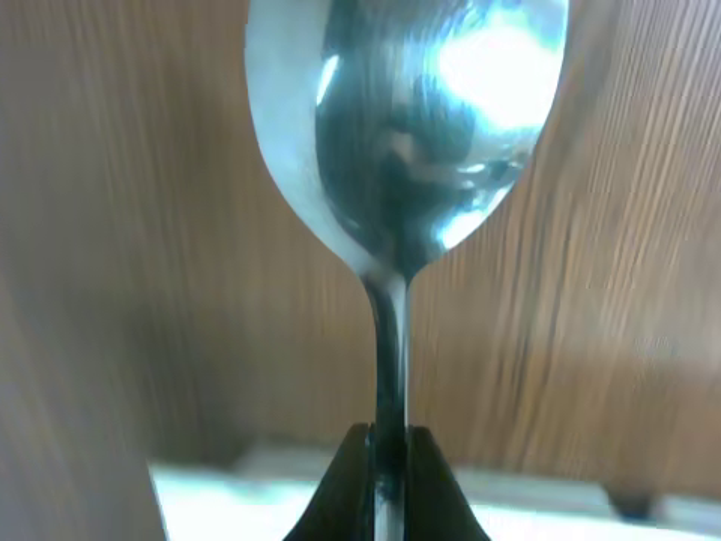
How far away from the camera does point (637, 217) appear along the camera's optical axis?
0.599ft

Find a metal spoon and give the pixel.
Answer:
[407,136]

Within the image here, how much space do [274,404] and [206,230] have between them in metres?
0.097

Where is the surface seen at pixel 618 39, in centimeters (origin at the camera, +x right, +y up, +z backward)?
(8.8, 7.9, -16.1)

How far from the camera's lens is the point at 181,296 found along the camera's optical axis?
240 millimetres

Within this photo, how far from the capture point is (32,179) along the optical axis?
229mm

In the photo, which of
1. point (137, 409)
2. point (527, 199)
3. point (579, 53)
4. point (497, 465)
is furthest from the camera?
point (137, 409)

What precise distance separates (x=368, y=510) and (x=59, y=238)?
0.231m

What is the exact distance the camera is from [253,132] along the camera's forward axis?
0.655ft

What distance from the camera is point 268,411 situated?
25.8cm

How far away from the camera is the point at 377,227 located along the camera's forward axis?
72mm

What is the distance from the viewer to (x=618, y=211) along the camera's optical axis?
0.601ft

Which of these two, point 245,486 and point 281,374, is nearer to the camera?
point 245,486

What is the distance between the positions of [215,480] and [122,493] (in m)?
0.131

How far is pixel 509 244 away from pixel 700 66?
0.089 meters

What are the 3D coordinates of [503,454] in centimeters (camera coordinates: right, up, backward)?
(7.2, -9.2, -24.1)

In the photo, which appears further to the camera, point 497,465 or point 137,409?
point 137,409

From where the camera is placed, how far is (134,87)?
0.202 metres
